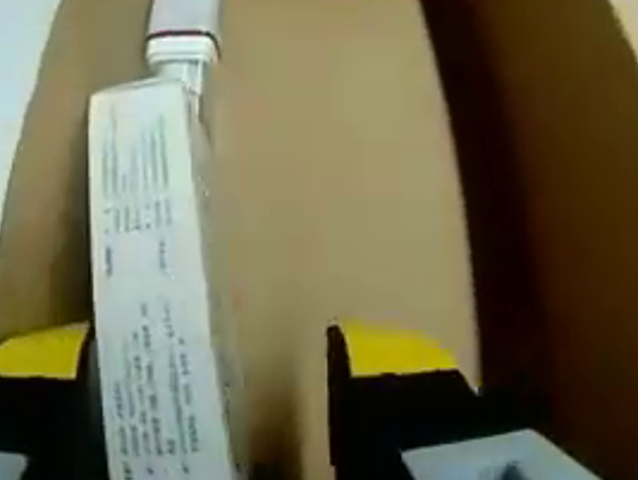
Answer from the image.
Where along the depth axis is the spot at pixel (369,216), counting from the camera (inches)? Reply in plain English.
The depth is 7.3 inches.
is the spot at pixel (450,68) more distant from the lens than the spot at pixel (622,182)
yes
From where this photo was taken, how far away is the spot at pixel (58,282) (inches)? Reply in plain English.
Somewhere near 4.6 inches.
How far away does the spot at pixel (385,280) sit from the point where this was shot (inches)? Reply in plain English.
The camera is 7.1 inches from the spot at pixel (385,280).
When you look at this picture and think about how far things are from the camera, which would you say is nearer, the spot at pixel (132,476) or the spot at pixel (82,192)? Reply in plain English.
Going with the spot at pixel (132,476).
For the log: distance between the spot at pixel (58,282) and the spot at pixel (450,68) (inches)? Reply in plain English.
The distance is about 6.9 inches.
